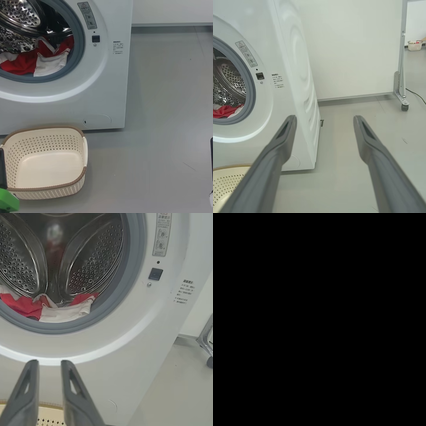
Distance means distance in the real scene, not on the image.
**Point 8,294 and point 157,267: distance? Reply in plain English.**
Approximately 0.308 m.

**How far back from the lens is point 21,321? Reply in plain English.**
Looks like 0.457 m.

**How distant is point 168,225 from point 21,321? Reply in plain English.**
About 0.337 m, straight-line.

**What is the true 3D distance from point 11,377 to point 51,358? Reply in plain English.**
I get 0.108 m.

